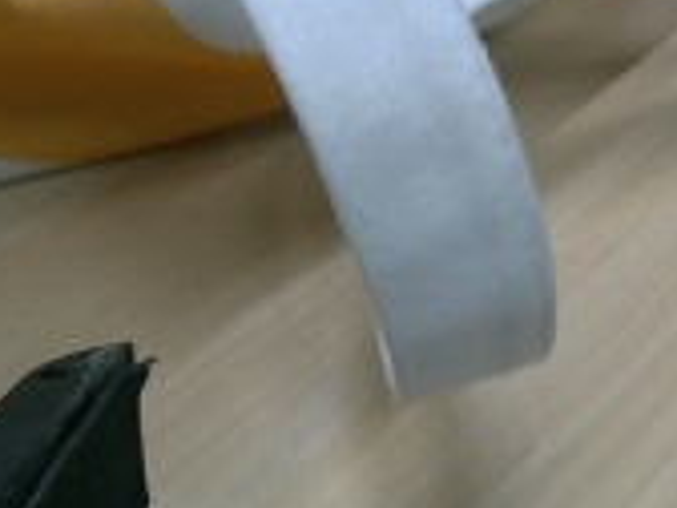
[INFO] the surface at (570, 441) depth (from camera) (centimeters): 16.9
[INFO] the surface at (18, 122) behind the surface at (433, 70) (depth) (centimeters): 7.1
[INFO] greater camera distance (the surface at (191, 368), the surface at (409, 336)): surface at (191, 368)
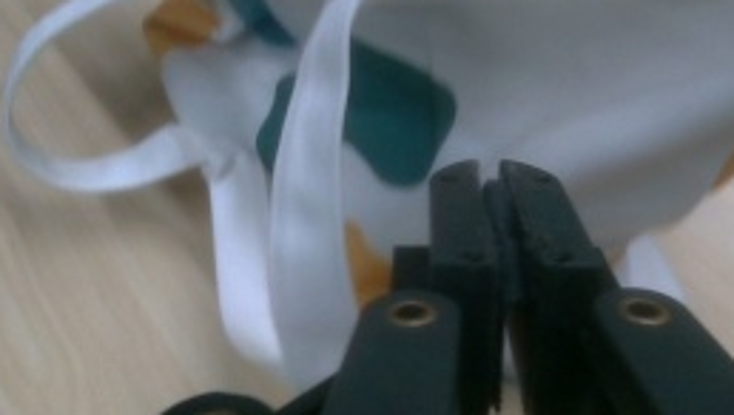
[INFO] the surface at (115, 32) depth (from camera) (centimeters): 44.0
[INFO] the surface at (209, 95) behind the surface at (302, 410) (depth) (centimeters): 23.8
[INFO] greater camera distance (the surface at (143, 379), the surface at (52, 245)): surface at (52, 245)
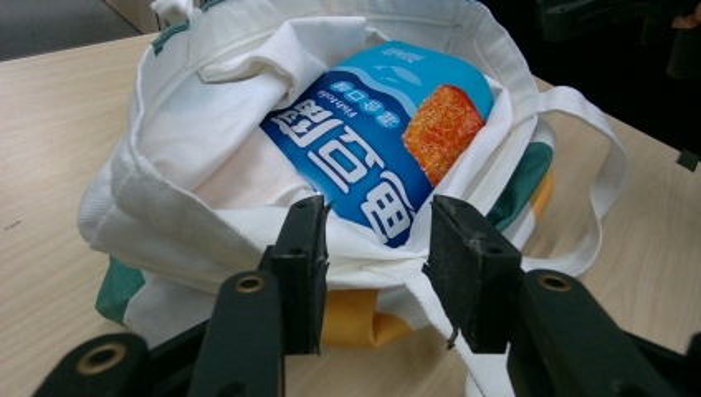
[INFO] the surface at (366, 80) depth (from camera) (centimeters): 26.8
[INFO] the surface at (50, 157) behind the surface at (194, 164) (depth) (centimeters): 12.4
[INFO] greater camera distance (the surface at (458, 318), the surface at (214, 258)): surface at (214, 258)
